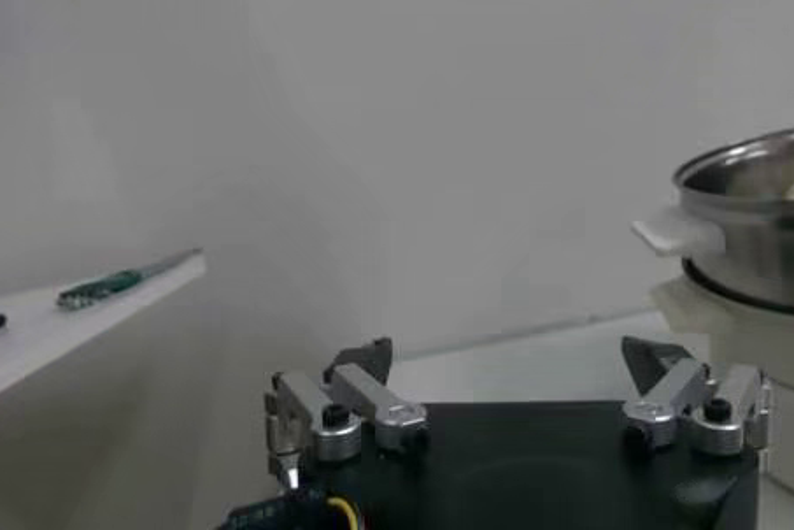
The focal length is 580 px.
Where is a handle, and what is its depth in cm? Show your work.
Position in the image: (673, 232)
Edge pixels: (635, 230), (721, 230)
Size in the image = 721 - 635 = 86 px
Physical size: about 6.3 cm
Distance from the camera = focal length * physical size / size in the image = 580 * 6.3 / 86 = 42.5 cm
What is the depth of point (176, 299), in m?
0.720
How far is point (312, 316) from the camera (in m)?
0.739
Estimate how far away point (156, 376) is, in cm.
74.2
